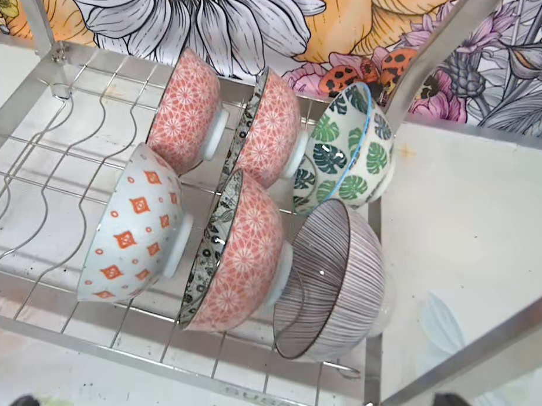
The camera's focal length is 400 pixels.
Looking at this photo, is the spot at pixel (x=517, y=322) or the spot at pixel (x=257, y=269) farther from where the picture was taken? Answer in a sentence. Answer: Of the spot at pixel (x=517, y=322) and the spot at pixel (x=257, y=269), the camera is farther from the spot at pixel (x=257, y=269).
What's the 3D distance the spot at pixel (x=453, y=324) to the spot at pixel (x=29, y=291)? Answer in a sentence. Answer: The vector from the spot at pixel (x=453, y=324) to the spot at pixel (x=29, y=291) has a length of 39 cm.
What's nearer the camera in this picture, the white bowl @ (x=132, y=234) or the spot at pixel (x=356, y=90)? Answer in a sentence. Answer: Comparing the white bowl @ (x=132, y=234) and the spot at pixel (x=356, y=90), the smaller distance from the camera belongs to the white bowl @ (x=132, y=234).
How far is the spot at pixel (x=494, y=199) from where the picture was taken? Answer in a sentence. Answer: The spot at pixel (x=494, y=199) lies at roughly 48 cm from the camera.
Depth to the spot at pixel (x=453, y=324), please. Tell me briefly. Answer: The spot at pixel (x=453, y=324) sits 38 cm from the camera.
